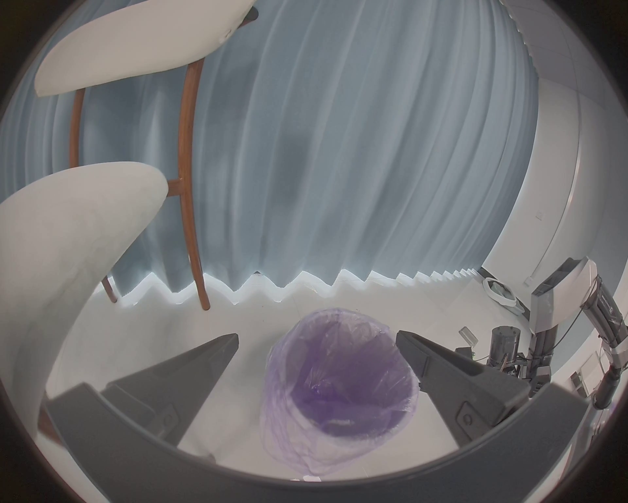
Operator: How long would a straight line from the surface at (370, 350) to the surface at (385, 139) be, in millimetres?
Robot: 550 millimetres
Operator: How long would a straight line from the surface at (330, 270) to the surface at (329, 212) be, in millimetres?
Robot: 234 millimetres
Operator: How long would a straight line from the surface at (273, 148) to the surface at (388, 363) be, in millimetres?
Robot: 562 millimetres
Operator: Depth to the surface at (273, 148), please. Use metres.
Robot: 0.410 metres
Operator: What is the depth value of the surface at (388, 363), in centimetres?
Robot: 26.0 centimetres
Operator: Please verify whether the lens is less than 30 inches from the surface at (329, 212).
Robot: yep
